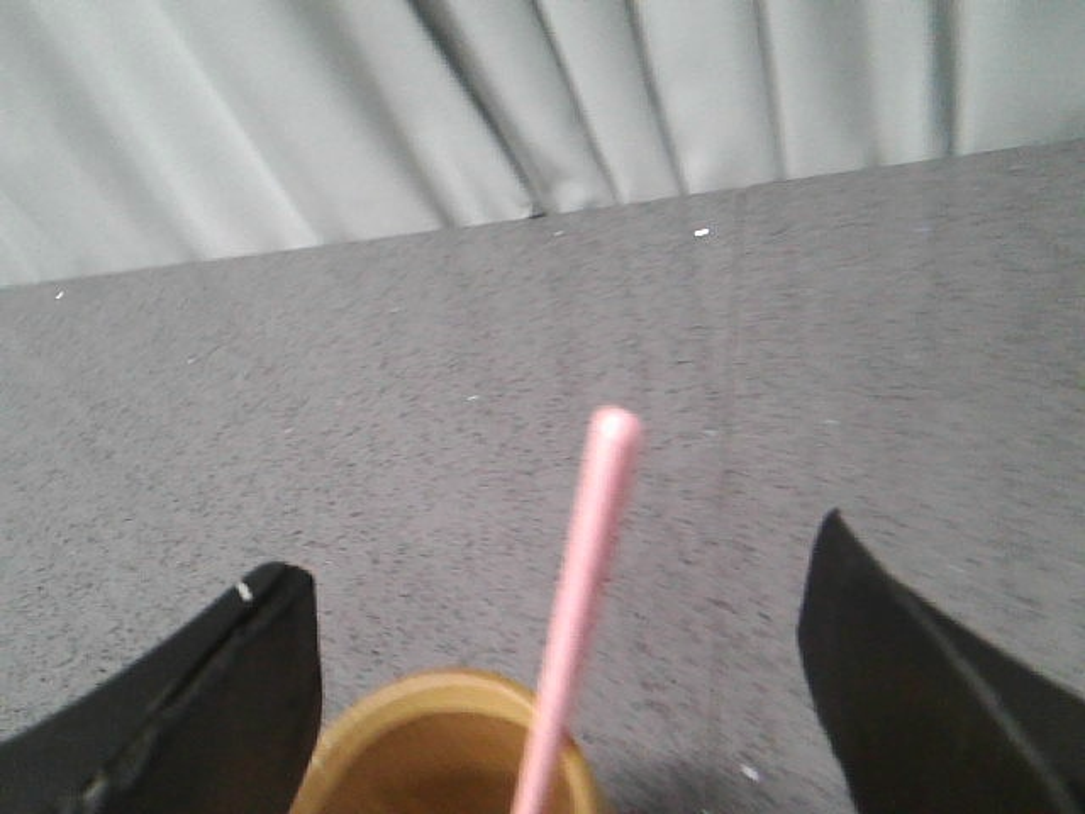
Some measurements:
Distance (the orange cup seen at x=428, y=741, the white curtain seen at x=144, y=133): 60.9 centimeters
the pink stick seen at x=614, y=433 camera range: 16.4 centimeters
